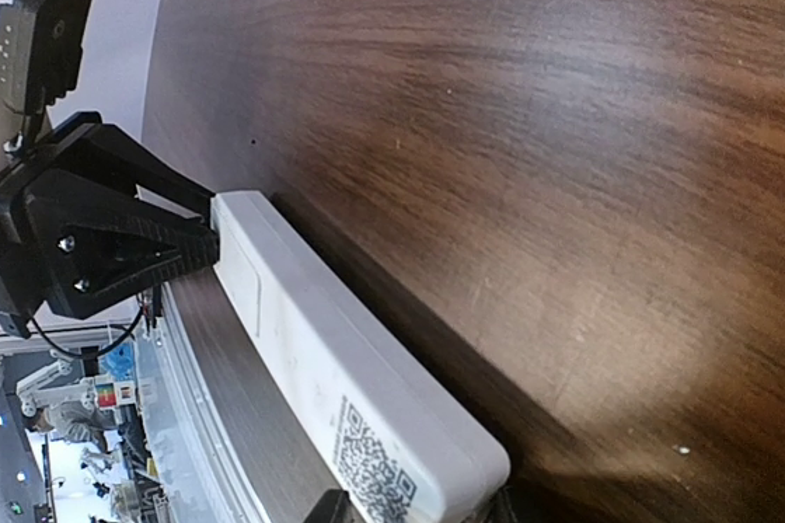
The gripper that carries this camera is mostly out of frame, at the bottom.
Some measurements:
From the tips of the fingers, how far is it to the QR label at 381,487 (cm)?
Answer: Approximately 1.0cm.
